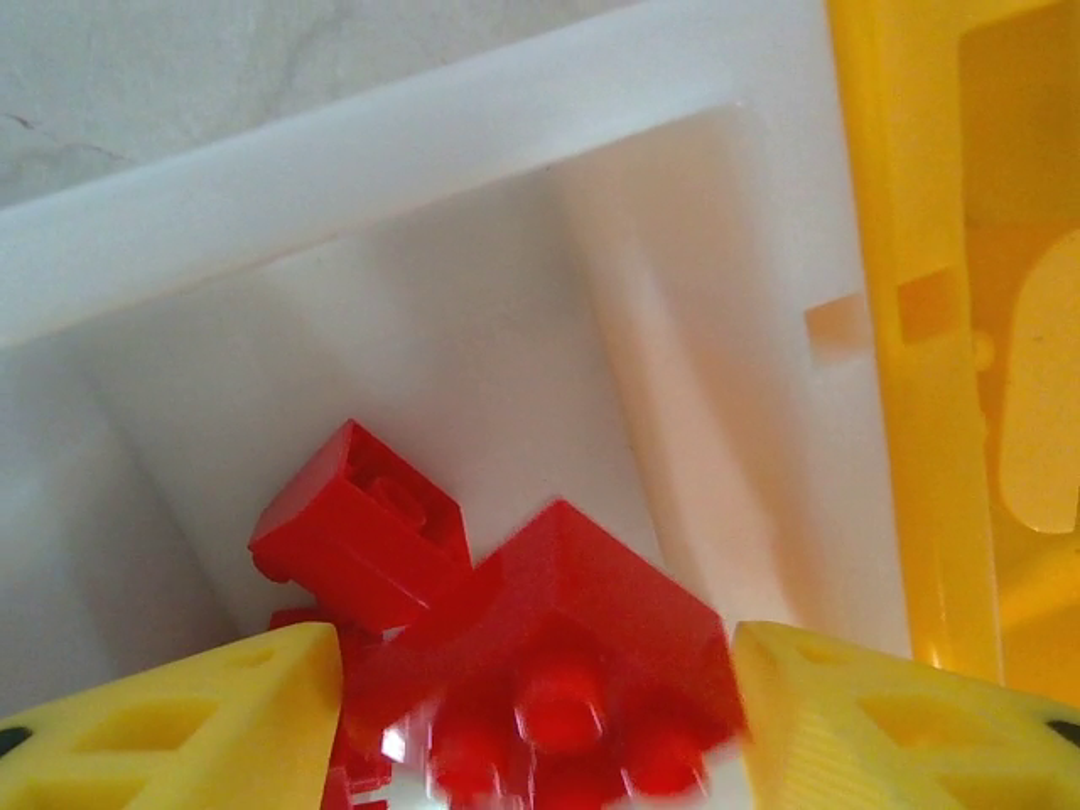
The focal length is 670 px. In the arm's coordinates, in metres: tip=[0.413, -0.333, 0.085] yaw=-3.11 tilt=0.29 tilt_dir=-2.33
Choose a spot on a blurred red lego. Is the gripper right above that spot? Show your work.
Blurred red lego: at (574, 675)
Where the gripper would land: (535, 657)
Offset right in the image: about 0.001 m
Offset up in the image: about 0.008 m, after correcting for the viewing angle (in raw pixels, the point is below the landing spot)
Image right, in the arm's axes = (cos(yaw), sin(yaw)) = (cos(-3.11), sin(-3.11)) = (-1.000, -0.032)
Image up, in the arm's axes = (-sin(yaw), cos(yaw)) = (0.032, -1.000)
Move = offset right * image right + offset up * image up = 0.001 * (-1.000, -0.032) + 0.008 * (0.032, -1.000) = (-0.001, -0.008) m
Goal = tip + move = (0.413, -0.333) + (-0.001, -0.008) = (0.412, -0.341) m
Length of the move = sqrt((-0.001)^2 + (-0.008)^2) = 0.008 m
Lined up (within 0.02 m)? 0.008 < 0.02, so yes
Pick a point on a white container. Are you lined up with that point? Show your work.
White container: at (422, 152)
Where the gripper would land: (535, 657)
Offset right in the image: about -0.013 m
Offset up in the image: about 0.064 m
Image right, in the arm's axes = (cos(yaw), sin(yaw)) = (cos(-3.11), sin(-3.11)) = (-1.000, -0.032)
Image up, in the arm's axes = (-sin(yaw), cos(yaw)) = (0.032, -1.000)
Move = offset right * image right + offset up * image up = -0.013 * (-1.000, -0.032) + 0.064 * (0.032, -1.000) = (0.015, -0.064) m
Goal = tip + move = (0.413, -0.333) + (0.015, -0.064) = (0.428, -0.397) m
Length of the move = sqrt(0.015^2 + (-0.064)^2) = 0.066 m
Lined up (within 0.02 m)? 0.066 >= 0.02, so no
